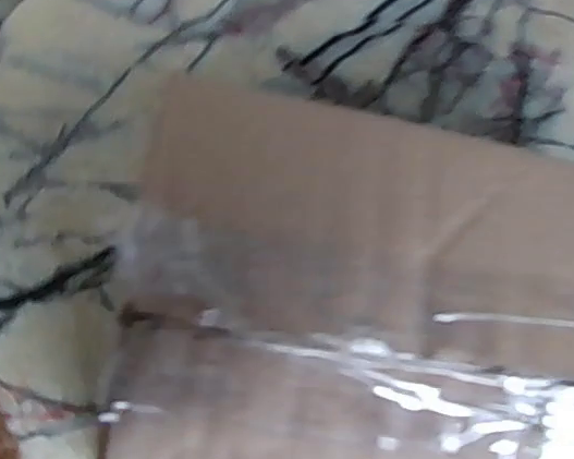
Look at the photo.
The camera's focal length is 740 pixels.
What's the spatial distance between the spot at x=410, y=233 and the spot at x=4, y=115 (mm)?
240 millimetres
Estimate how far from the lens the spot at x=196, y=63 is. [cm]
36.3 centimetres
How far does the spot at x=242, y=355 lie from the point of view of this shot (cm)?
16.4 centimetres
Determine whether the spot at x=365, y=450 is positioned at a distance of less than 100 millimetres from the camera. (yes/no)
no
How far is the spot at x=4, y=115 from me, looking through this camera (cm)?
33.9 centimetres
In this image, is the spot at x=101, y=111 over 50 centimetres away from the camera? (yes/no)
no
